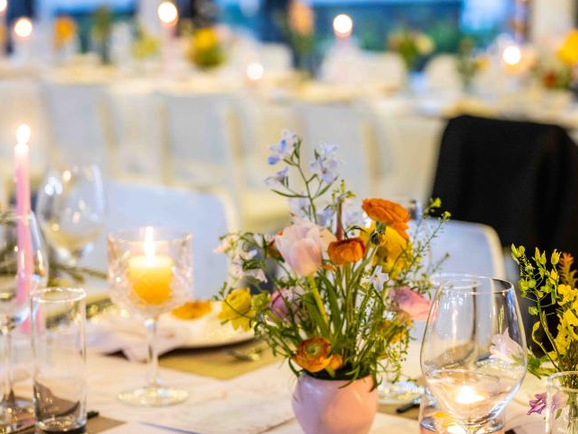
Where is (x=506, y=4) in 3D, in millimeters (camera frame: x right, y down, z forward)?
(1354, -1323, 7680)

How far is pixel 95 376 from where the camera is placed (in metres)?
1.84

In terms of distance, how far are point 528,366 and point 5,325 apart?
0.75m

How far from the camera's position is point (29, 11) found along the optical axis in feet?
34.6

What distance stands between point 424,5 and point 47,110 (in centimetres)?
318

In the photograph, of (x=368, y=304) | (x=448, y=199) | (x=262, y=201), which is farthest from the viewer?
(x=262, y=201)

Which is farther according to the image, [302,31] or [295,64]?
[295,64]

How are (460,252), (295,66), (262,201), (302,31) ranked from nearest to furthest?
(460,252) → (262,201) → (302,31) → (295,66)

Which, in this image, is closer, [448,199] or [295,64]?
[448,199]

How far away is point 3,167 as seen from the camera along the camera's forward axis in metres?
5.70

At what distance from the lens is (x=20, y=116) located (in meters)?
6.31

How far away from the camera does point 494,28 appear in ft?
25.5

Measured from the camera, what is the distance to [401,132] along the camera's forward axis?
481cm

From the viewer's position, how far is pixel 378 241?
1.43m

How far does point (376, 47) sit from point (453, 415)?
7.51m

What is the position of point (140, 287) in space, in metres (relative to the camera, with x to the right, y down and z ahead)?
(-0.20, 0.10, 1.69)

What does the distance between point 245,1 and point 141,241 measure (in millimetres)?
7731

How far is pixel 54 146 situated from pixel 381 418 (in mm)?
4685

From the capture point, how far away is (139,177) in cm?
562

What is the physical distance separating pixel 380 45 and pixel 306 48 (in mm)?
2037

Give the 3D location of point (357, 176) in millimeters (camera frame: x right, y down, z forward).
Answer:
(273, -161, 4918)

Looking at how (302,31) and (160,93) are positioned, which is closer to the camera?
(160,93)

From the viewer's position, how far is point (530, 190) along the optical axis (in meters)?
3.56
